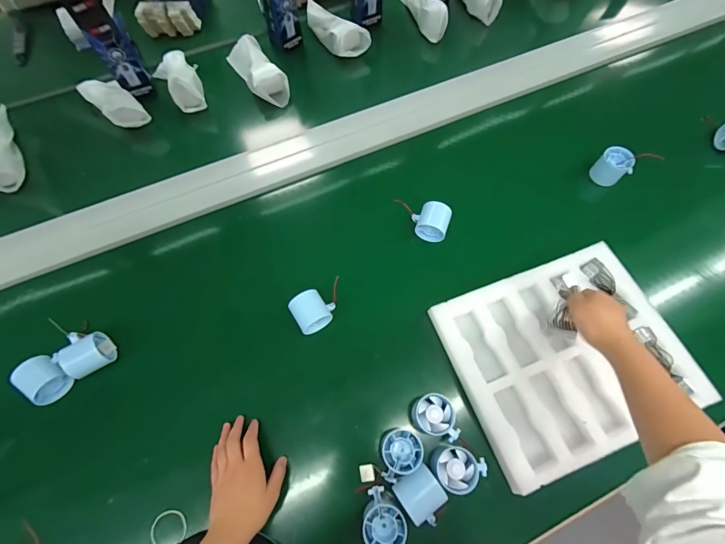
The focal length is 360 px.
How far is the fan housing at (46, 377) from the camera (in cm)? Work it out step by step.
Edge pixels: (22, 362), (60, 398)
Physical size: about 7.8 cm
Size in pixels = sqrt((60 - 22)^2 + (398 - 362)^2) = 52 px
Depth = focal length * physical size / size in pixels = 360 * 7.8 / 52 = 54.0 cm
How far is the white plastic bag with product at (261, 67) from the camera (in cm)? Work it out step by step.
Edge pixels: (235, 44), (287, 105)
Physical size: about 18.6 cm
Size in pixels = sqrt((287 - 235)^2 + (105 - 44)^2) = 80 px
Depth = focal length * physical size / size in pixels = 360 * 18.6 / 80 = 83.7 cm
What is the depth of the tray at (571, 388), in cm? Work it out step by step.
Edge pixels: (475, 416), (668, 324)
Physical size: about 32.7 cm
Size in pixels = sqrt((668 - 475)^2 + (416 - 324)^2) = 214 px
Depth = focal length * physical size / size in pixels = 360 * 32.7 / 214 = 55.0 cm
